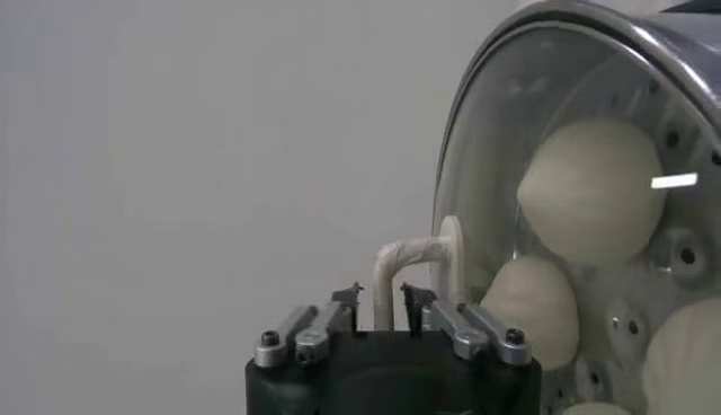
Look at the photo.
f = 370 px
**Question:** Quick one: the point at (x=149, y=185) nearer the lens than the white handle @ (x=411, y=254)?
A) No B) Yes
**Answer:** A

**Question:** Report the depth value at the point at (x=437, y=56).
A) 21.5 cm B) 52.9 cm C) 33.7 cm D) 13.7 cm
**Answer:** B

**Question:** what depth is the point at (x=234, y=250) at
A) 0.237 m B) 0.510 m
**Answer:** B

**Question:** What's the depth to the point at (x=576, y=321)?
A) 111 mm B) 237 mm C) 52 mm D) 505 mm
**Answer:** B

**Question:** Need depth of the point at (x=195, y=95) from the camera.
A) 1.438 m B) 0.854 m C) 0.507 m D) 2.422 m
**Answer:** C

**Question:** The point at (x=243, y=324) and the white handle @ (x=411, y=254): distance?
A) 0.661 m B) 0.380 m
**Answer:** B

